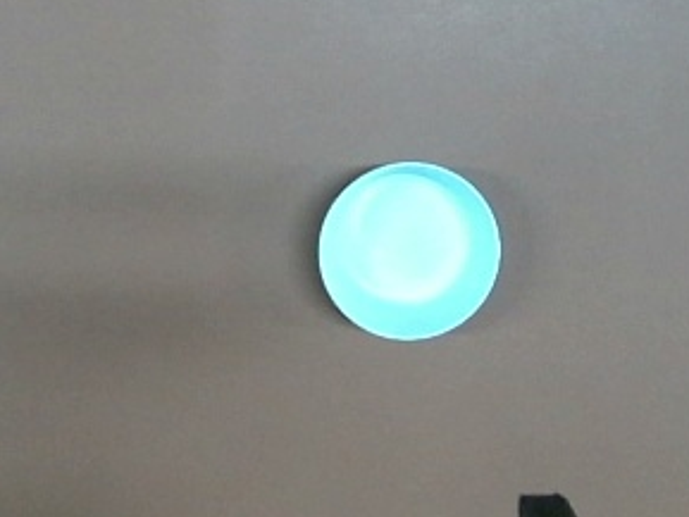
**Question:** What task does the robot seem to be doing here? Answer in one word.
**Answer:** Grasping

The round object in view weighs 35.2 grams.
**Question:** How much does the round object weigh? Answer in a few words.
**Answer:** 35.2 grams

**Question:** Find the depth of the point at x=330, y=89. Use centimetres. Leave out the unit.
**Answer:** 63.3

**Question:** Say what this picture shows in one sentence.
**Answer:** A light blue bowl sits on a plain grey-brown surface, with a small black shape at the bottom edge of the view.

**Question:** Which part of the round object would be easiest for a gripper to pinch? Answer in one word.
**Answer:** Rim

